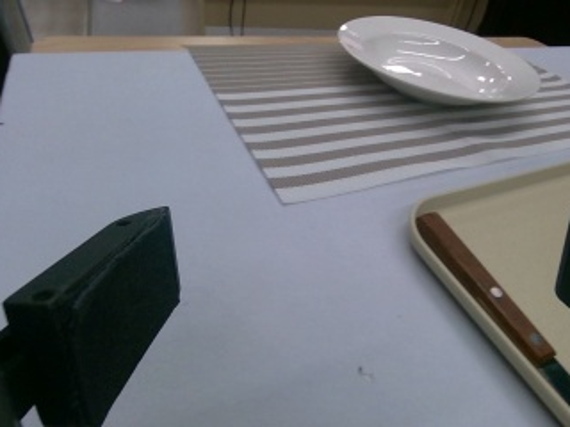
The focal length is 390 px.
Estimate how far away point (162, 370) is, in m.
0.157
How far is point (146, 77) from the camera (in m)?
0.336
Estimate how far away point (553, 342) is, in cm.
19.6
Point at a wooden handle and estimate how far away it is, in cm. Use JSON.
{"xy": [444, 244], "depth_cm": 21.5}
